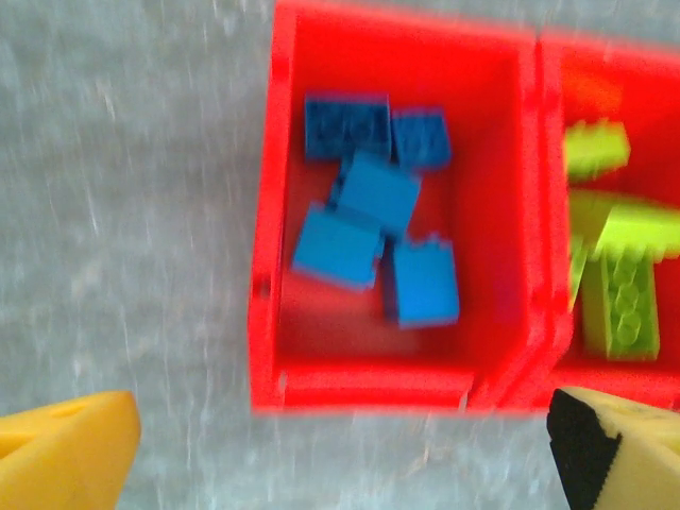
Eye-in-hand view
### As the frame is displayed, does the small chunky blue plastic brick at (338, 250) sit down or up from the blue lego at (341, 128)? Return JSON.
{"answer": "down"}

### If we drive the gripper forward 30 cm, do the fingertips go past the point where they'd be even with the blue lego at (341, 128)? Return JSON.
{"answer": true}

